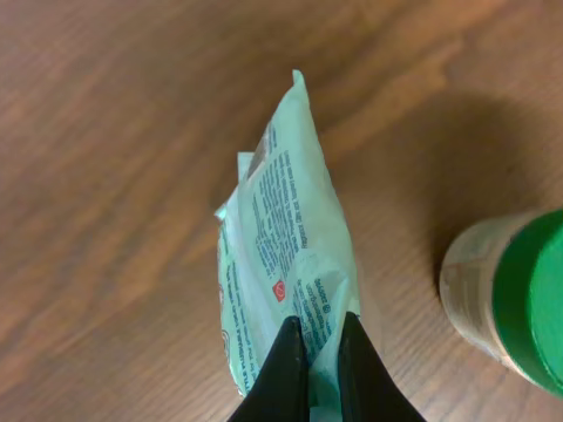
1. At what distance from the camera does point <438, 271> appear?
19.0 cm.
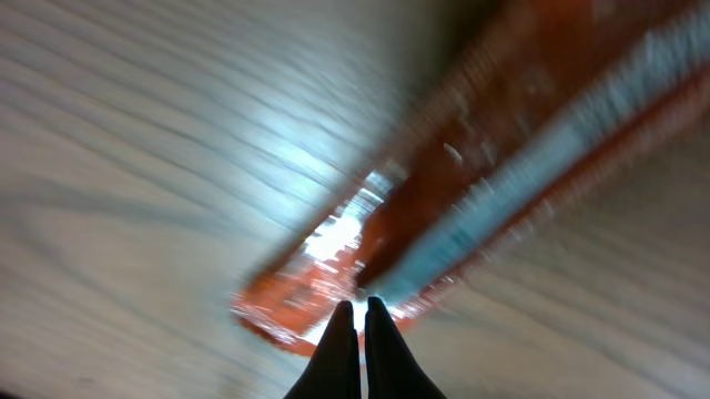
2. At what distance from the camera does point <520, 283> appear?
11.3 cm.
